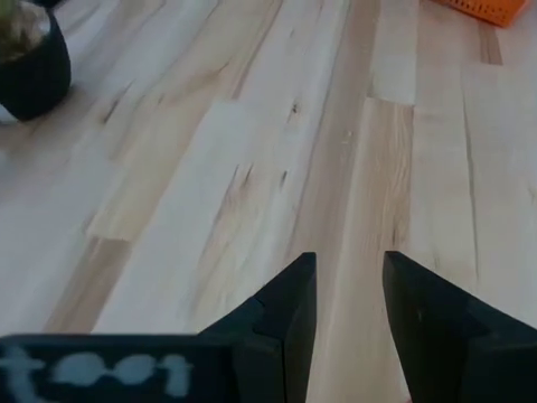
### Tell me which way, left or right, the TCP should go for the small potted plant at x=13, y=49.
left

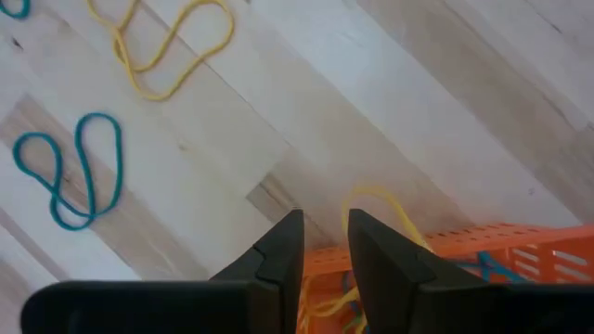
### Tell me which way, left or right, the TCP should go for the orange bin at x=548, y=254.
right

